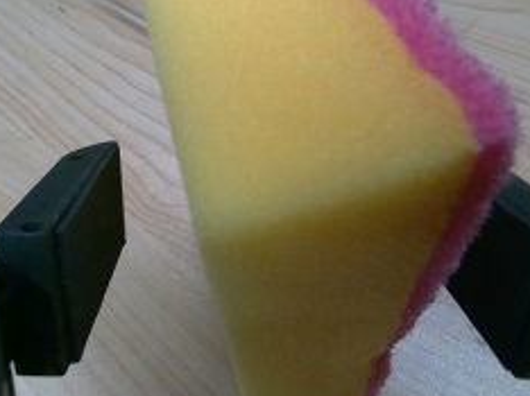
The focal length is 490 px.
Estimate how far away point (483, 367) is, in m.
0.130
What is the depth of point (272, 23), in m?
0.055
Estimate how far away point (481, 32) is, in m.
0.214
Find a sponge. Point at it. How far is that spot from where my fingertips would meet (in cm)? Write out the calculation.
Where the fingertips would meet: at (271, 189), depth ≈ 11.2 cm
Sponge: at (320, 141), depth ≈ 4.4 cm
Ahead = object depth − fingertip depth = 4.4 − 11.2 = -6.8 cm
Right of the fingertips ≈ -0.1 cm
Down from the fingertips ≈ -0.8 cm
Distance = √(ahead² + right² + down²) = √((-6.8)² + (-0.1)² + (-0.8)²) = 6.8 cm
